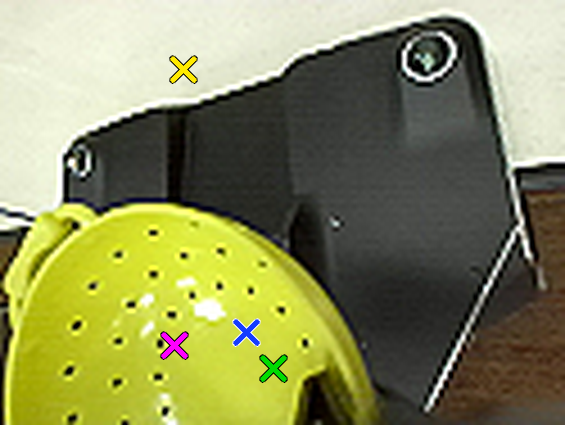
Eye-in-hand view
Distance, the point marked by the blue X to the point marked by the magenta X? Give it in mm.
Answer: I get 30 millimeters.
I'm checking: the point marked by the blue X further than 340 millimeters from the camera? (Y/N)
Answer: N
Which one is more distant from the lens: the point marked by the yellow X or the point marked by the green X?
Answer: I'd go with the point marked by the yellow X.
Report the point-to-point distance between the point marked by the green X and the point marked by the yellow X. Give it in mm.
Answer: 770 millimeters
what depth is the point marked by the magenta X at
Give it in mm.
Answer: Its depth is about 151 millimeters.
